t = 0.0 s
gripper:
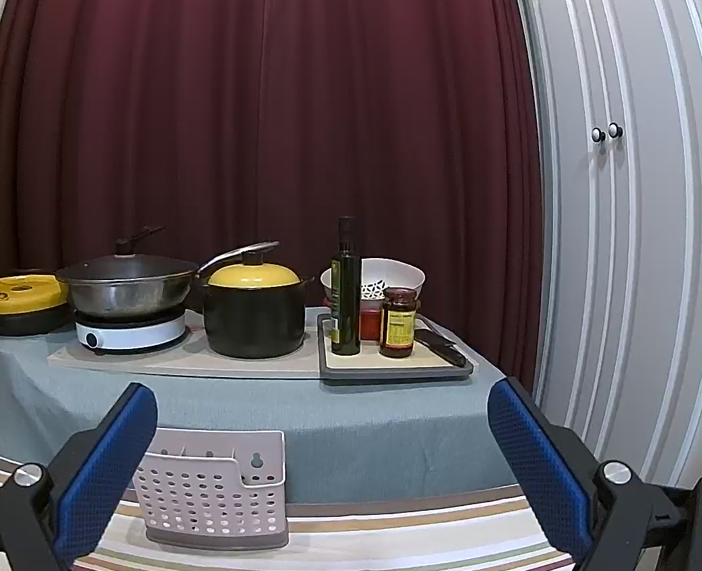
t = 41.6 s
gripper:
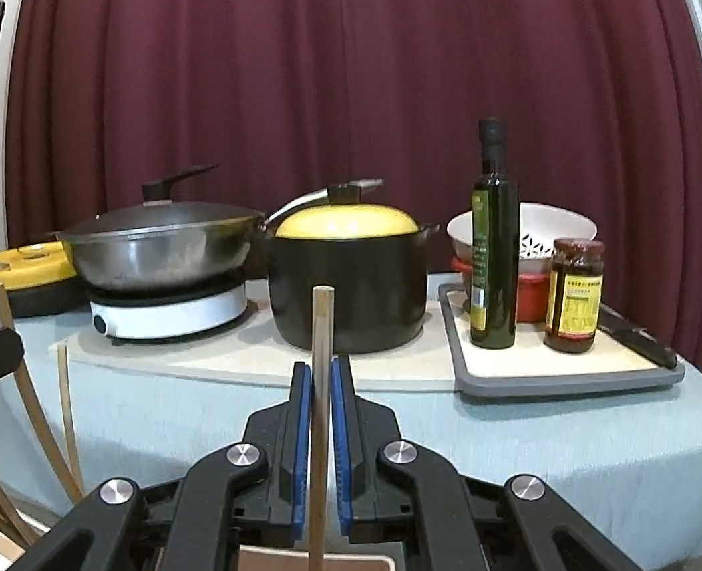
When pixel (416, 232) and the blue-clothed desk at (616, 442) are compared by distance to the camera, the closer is the blue-clothed desk at (616, 442).
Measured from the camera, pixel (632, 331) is 45.8 centimetres away.
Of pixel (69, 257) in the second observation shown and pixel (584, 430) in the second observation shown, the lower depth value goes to pixel (584, 430) in the second observation shown.
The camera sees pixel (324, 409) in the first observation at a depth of 66.9 centimetres.
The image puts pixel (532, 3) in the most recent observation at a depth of 65.5 centimetres.
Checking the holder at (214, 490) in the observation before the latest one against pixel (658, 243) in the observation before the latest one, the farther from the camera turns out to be pixel (658, 243) in the observation before the latest one.
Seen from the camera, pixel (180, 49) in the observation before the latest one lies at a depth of 98.2 centimetres.
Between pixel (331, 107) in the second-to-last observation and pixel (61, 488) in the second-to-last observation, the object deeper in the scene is pixel (331, 107) in the second-to-last observation.
